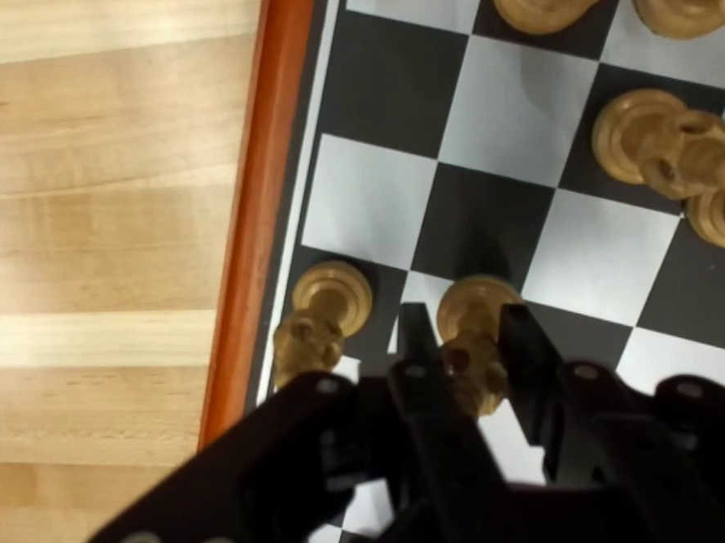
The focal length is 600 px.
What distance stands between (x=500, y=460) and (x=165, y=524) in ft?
0.586

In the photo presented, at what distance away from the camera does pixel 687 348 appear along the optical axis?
0.683ft

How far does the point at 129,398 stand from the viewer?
283 millimetres

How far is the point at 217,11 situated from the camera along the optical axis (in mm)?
219

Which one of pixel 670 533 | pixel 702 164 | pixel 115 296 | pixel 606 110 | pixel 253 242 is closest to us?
pixel 670 533

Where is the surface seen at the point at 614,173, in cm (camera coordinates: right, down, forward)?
(7.9, -3.1, 18.8)

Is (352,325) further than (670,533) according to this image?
Yes

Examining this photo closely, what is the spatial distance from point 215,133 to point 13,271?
120 millimetres

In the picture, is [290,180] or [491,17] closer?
[491,17]

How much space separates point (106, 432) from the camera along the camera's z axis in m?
0.292

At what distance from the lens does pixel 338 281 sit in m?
0.210

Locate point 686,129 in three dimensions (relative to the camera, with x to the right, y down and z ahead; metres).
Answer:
(0.078, -0.034, 0.144)

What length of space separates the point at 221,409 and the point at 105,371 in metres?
0.064

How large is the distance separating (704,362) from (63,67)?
10.37 inches

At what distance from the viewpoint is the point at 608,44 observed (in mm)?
183

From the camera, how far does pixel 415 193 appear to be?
0.207m

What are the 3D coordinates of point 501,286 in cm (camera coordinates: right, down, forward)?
(4.6, 0.5, 19.6)

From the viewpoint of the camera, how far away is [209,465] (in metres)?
0.095

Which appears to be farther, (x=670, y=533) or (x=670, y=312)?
(x=670, y=312)

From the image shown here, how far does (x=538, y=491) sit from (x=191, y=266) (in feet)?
0.634

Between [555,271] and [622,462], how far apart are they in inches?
4.85

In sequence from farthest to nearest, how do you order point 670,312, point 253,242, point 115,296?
point 115,296
point 253,242
point 670,312

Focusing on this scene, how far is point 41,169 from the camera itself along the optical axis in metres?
0.251
